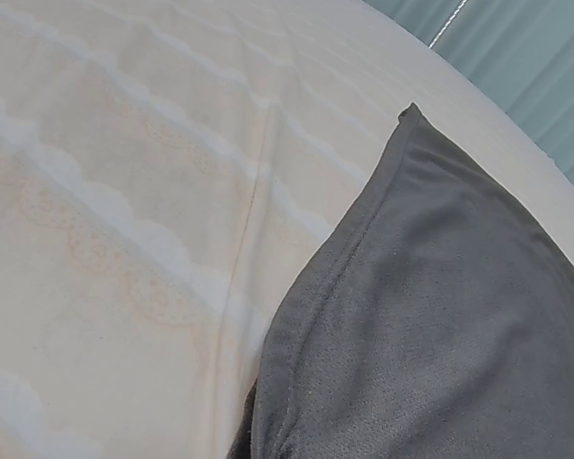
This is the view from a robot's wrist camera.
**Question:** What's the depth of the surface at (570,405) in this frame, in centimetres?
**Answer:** 19.8 centimetres

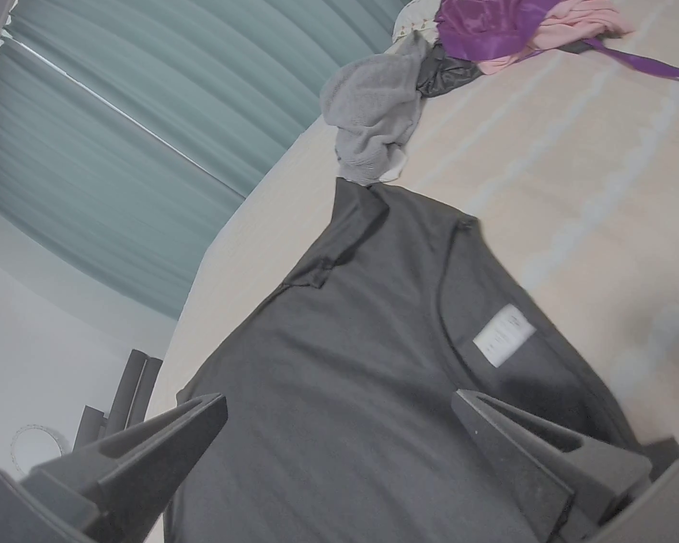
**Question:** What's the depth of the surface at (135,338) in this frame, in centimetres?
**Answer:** 183.6 centimetres

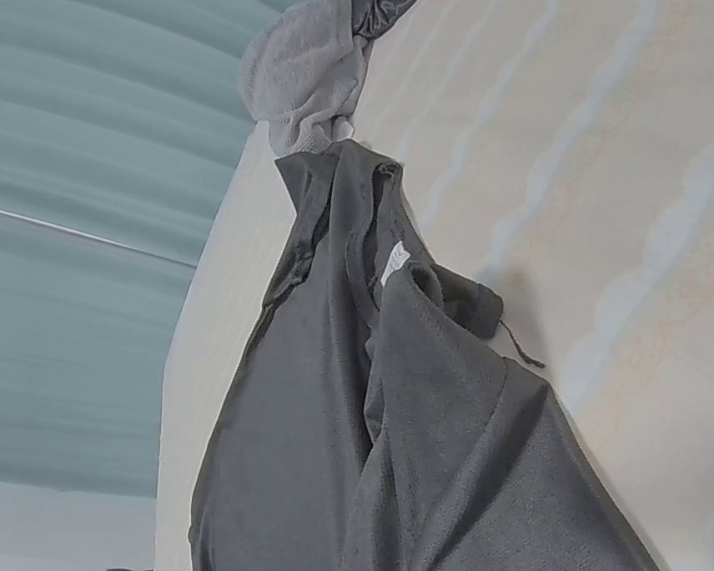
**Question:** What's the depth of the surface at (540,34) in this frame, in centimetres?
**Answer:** 23.5 centimetres

